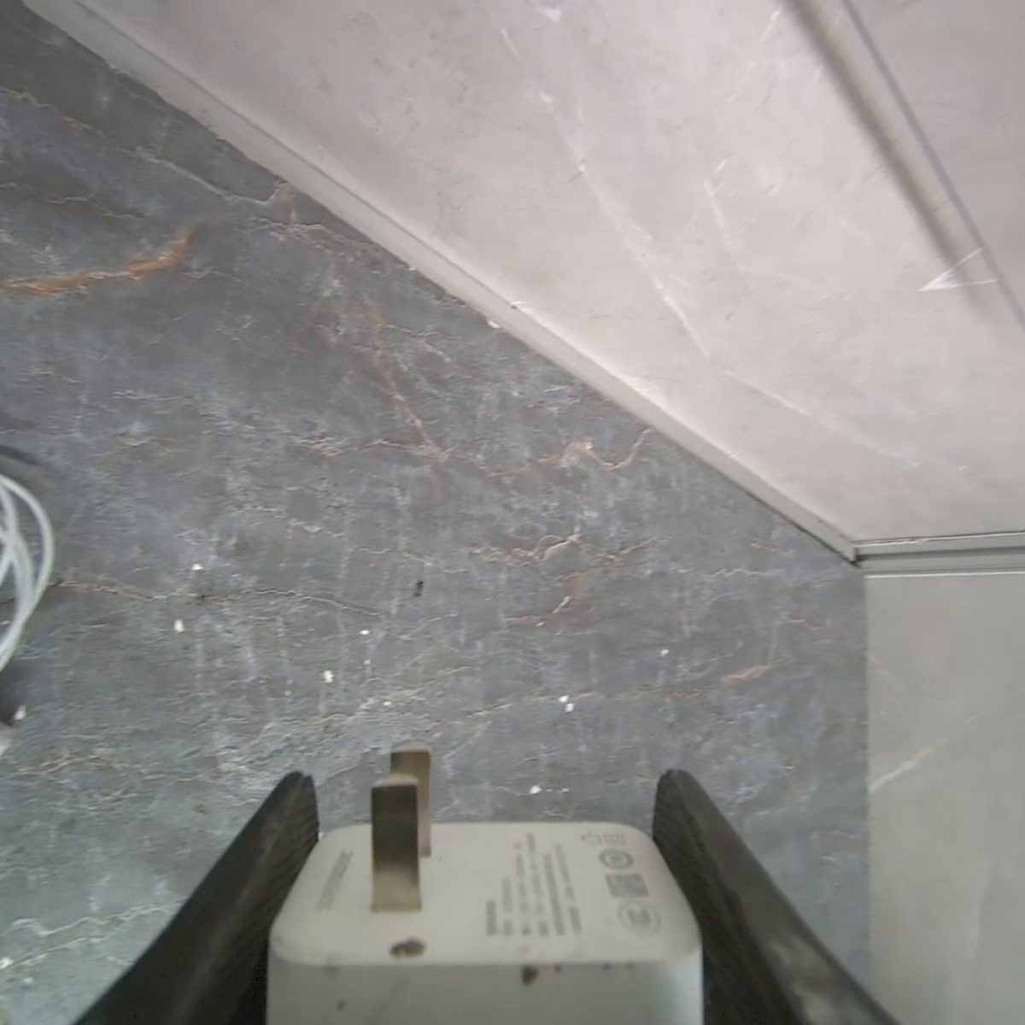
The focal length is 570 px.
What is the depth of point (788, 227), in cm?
31.1
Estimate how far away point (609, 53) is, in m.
0.249
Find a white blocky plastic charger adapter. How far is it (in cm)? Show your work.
Location: (540, 923)
Endpoints: (290, 892), (681, 892)
Span in the image = 681 - 290 = 391 px
Physical span: about 5.0 cm
Distance = focal length * physical span / span in the image = 570 * 5.0 / 391 = 7.3 cm
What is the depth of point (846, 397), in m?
0.440
